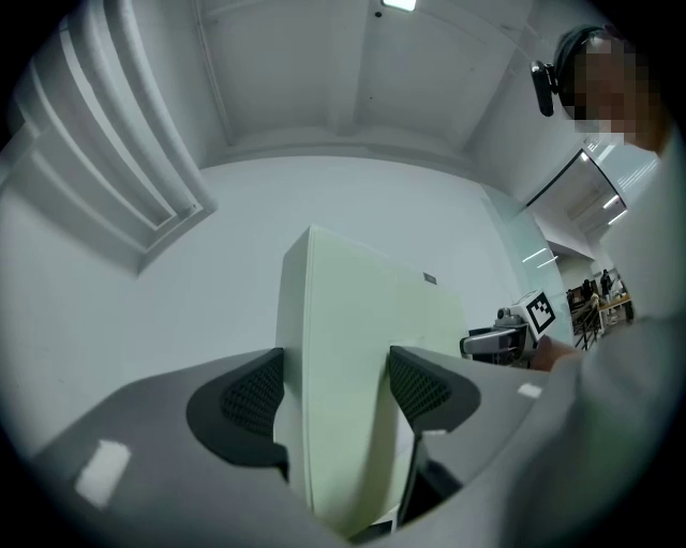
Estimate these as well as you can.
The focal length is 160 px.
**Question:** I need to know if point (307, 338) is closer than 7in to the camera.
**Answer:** yep

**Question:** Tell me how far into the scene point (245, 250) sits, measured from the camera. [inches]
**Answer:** 28.8in

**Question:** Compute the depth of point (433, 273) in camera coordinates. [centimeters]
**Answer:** 75.5cm

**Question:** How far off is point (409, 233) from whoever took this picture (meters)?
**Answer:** 0.837m

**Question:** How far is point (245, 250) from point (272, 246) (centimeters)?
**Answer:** 14.1cm

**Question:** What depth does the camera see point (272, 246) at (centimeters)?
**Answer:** 74.9cm

